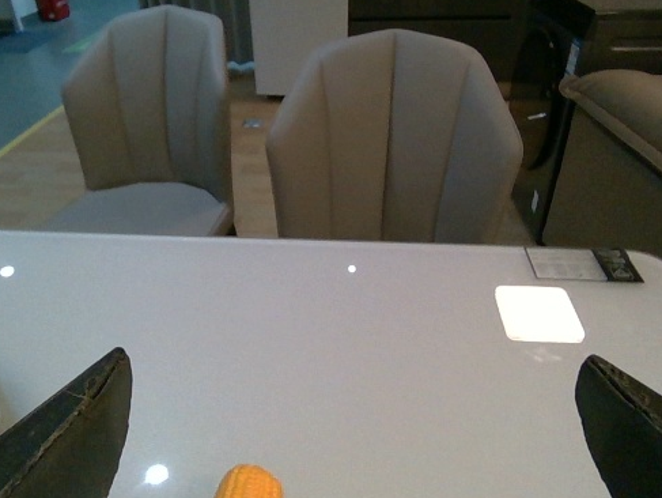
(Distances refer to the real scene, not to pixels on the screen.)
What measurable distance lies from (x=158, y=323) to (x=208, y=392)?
0.139 meters

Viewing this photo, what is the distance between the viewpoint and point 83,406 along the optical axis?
0.262 feet

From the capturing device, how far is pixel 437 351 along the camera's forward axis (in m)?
0.622

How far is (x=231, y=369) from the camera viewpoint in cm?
58.9

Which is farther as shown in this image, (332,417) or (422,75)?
(422,75)

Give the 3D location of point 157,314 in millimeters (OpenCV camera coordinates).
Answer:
(-217, 82, 667)

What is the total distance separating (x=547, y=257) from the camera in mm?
785

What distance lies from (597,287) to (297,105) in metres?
0.570

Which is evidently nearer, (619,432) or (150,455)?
(619,432)

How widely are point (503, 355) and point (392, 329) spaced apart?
0.129 metres

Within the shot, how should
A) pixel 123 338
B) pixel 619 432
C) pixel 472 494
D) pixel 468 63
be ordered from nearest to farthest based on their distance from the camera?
pixel 619 432 < pixel 472 494 < pixel 123 338 < pixel 468 63

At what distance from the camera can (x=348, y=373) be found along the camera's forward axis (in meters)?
0.590

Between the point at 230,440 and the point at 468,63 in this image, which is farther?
the point at 468,63

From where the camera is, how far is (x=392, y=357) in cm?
61.2

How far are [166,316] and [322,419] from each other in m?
0.251

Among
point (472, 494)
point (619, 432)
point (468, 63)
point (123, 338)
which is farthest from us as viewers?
point (468, 63)

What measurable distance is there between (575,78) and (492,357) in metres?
1.342

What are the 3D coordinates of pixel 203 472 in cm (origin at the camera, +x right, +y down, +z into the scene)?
(-11.3, 19.8, 47.2)

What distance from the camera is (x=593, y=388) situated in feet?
0.319

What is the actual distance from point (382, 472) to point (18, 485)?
0.458 meters

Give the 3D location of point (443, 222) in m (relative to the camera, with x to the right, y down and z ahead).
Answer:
(0.211, -0.050, 1.029)

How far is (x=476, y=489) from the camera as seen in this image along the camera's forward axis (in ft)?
1.552

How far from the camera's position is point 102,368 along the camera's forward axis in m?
0.089
